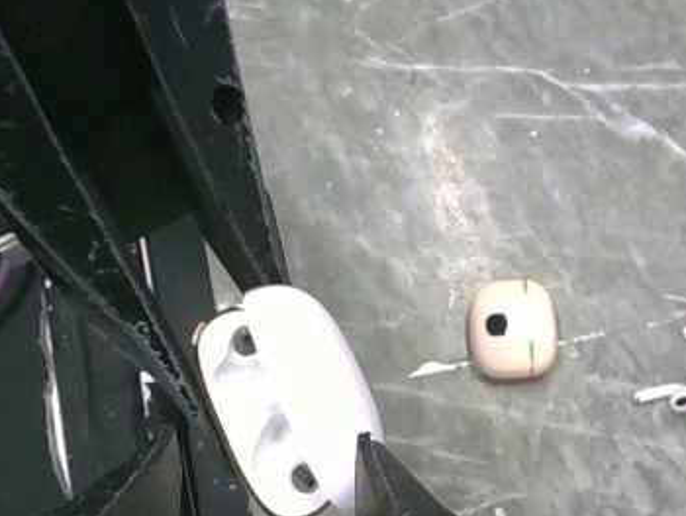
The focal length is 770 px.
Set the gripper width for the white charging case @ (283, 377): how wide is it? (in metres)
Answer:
0.036 metres
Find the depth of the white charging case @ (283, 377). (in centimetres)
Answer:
17.4 centimetres
